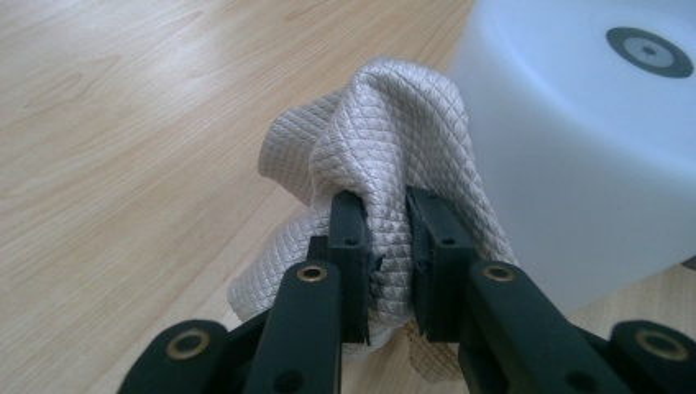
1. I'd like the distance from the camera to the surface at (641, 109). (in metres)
Around 0.073 m.
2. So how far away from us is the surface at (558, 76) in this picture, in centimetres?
Roughly 7.6 cm from the viewpoint.
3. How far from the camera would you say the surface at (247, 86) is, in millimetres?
Depth: 231 mm.
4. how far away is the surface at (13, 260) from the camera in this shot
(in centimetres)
Close to 15.7 cm.
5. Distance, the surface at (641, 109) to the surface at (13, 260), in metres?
The distance is about 0.229 m.
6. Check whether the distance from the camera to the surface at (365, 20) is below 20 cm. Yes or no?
no
